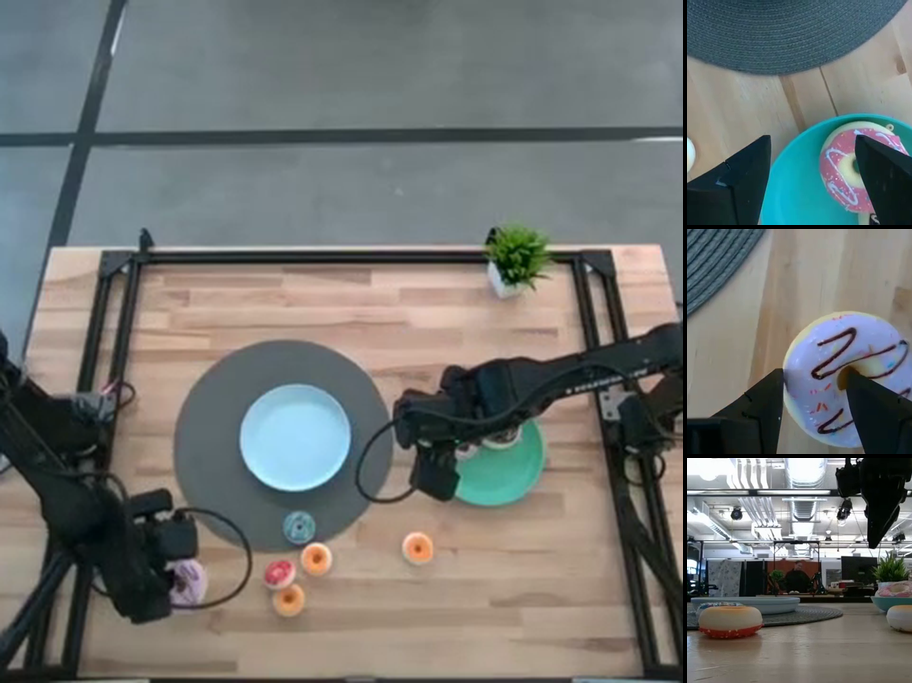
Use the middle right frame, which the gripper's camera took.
shift to point the fingers at the pale pink donut at (x=810, y=366)	Left by 0.4 centimeters and up by 0.7 centimeters
estimated depth of the pale pink donut at (x=810, y=366)	10.7 centimeters
